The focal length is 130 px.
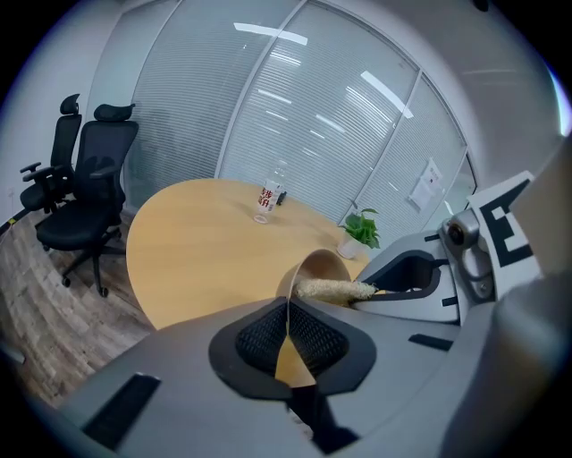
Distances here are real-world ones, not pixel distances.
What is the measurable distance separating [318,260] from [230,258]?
0.227 meters

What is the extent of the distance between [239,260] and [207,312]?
0.465ft

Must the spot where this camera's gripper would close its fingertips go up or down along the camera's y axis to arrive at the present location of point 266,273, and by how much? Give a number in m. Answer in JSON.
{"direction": "down", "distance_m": 0.050}

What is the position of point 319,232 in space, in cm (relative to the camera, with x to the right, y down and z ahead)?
(16.4, 0.9, 64.1)

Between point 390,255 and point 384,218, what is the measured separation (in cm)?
128.9

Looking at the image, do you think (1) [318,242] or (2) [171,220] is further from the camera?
(1) [318,242]

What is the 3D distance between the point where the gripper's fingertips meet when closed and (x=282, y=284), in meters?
0.018

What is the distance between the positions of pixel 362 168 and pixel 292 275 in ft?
3.676

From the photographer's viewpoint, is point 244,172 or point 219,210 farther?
point 244,172

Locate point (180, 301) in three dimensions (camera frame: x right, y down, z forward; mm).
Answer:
(-176, 120, 176)

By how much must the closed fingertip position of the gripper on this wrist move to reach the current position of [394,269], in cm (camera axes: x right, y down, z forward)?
(10.6, -1.2, 0.7)

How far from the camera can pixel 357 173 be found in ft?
3.081

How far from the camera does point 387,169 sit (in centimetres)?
90.1

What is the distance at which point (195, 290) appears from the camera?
0.677ft

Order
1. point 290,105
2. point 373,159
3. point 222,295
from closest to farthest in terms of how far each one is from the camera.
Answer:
point 222,295 → point 290,105 → point 373,159

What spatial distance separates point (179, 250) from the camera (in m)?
0.252

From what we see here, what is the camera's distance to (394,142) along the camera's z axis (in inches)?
31.12

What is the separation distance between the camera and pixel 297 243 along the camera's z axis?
1.570 feet

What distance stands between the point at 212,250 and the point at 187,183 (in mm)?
424

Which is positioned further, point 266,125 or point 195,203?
point 266,125

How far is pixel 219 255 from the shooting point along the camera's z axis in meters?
0.297

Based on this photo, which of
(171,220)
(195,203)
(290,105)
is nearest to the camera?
(171,220)

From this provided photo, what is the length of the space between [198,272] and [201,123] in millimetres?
1084

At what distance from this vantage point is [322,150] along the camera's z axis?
864 millimetres

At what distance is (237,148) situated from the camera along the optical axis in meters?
0.840

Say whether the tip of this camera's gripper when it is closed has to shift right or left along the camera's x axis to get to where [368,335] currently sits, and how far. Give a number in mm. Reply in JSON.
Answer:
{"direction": "right", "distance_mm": 31}

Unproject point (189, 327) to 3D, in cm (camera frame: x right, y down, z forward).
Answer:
(-5.2, 5.2, 5.4)
